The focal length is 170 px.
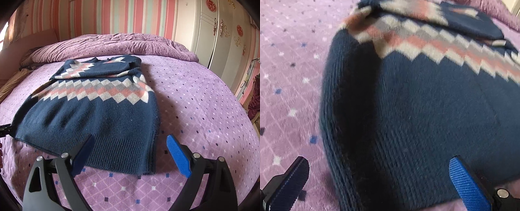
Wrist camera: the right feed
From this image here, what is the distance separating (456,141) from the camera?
6.43 inches

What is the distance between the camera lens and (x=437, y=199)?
0.397 feet

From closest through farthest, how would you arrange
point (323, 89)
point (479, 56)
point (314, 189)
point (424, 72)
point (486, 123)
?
point (314, 189), point (323, 89), point (486, 123), point (424, 72), point (479, 56)

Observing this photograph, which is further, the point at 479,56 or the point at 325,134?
the point at 479,56

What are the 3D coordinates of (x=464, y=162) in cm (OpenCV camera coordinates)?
(5.0, 3.7, 10.3)

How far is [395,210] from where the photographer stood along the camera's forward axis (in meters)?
0.11

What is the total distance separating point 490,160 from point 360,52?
19.3 cm

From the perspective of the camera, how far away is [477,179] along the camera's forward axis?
0.269ft

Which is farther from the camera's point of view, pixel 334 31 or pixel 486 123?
pixel 334 31

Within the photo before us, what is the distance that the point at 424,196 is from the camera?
12.0cm

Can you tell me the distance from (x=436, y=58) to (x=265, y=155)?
0.26 metres

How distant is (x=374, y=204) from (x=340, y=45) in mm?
159

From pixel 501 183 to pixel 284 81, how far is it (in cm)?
27.2

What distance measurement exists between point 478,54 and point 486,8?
0.67 meters

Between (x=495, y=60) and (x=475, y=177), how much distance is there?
1.185 feet

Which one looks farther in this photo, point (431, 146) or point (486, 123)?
point (486, 123)

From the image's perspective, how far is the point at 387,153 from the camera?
0.14m

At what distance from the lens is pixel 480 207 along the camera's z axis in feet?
0.22

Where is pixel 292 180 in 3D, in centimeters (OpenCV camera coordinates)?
(-5.4, 4.3, 7.9)

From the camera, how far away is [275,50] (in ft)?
0.66

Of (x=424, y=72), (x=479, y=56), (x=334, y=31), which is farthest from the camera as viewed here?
(x=479, y=56)

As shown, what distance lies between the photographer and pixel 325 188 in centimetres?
11.4

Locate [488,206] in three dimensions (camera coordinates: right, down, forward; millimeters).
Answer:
(47, 46, 60)
